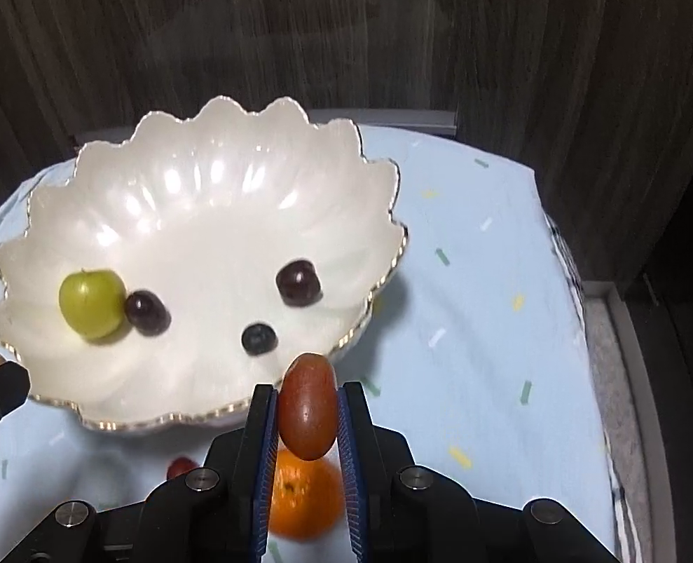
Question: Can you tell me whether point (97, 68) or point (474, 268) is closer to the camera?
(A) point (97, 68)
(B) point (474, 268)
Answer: (B)

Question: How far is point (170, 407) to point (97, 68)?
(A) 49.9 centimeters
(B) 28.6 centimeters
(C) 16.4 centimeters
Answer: (A)

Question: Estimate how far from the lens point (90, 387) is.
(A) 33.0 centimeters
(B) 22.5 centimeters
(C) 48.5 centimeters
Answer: (B)

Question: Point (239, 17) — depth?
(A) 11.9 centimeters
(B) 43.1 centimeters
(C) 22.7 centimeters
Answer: (B)

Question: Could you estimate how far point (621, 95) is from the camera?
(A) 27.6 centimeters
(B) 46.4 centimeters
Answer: (B)

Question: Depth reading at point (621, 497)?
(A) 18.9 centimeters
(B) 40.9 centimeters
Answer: (A)

